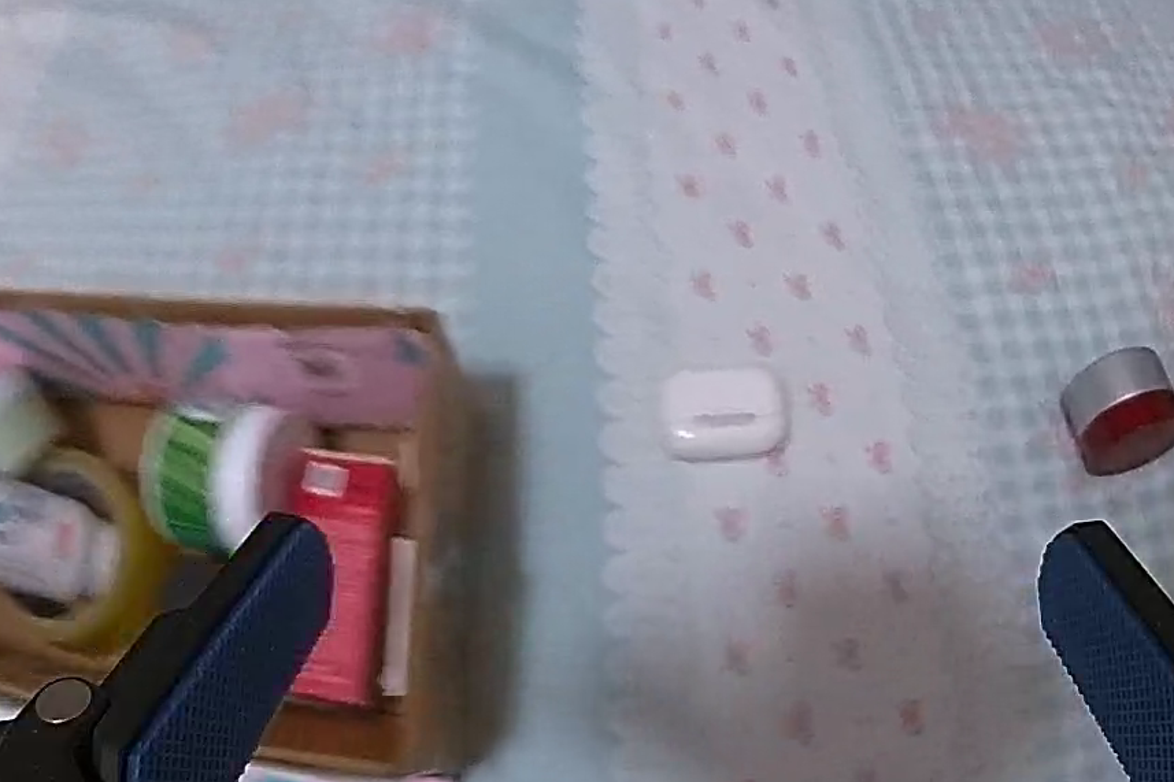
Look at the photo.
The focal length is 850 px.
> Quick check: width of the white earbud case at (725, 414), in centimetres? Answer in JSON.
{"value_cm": 5.5}
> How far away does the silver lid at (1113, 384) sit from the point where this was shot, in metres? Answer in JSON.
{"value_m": 0.346}
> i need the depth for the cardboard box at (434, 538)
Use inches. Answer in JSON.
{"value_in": 10.8}
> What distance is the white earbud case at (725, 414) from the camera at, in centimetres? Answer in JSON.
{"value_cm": 37.1}
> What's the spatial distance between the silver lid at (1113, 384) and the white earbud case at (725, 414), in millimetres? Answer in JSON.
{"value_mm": 176}
